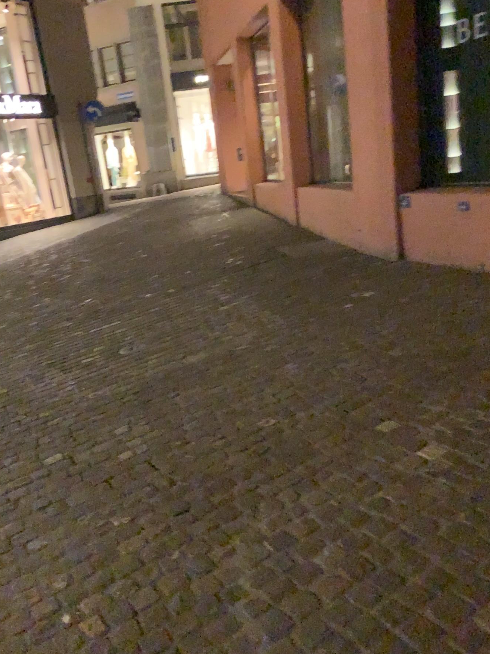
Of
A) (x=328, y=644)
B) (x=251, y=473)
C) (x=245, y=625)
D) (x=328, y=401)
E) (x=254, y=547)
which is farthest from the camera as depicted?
(x=328, y=401)

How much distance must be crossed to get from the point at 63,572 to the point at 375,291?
138 inches

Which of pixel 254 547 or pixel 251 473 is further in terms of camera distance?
pixel 251 473

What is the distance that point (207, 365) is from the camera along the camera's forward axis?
4029mm

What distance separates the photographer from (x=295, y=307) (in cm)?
494

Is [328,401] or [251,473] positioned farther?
[328,401]

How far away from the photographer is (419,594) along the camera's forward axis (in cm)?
174

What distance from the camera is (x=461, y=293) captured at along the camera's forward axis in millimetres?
4462

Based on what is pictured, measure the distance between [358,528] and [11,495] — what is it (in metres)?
1.72

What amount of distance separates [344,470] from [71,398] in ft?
7.08

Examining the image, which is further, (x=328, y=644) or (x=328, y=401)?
(x=328, y=401)

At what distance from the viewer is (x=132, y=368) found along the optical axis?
168 inches

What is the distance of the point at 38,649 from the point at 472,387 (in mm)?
2239

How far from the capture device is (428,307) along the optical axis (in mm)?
4303

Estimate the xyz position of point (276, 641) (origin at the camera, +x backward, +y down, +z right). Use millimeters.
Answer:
(-1678, 902, 89)

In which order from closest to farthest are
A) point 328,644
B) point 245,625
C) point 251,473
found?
1. point 328,644
2. point 245,625
3. point 251,473

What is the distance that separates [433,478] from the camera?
2287mm

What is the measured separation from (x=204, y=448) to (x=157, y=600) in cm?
102

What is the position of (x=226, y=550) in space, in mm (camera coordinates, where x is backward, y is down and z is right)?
(-2125, 811, -67)

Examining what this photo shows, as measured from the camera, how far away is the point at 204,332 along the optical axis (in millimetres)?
4772

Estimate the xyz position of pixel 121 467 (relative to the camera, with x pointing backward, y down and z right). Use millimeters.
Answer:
(-2880, 692, -608)

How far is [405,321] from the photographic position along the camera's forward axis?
13.5ft

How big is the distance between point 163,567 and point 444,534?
0.99m
